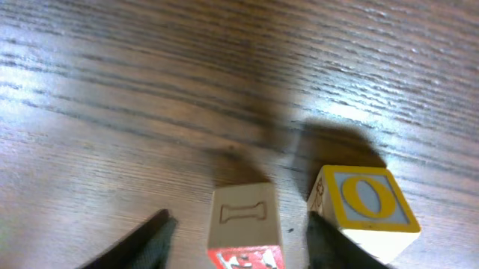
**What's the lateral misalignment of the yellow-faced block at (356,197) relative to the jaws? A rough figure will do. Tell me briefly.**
Should be 2 inches right.

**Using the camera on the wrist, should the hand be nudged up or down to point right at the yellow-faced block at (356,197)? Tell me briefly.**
Up, as the camera sees it.

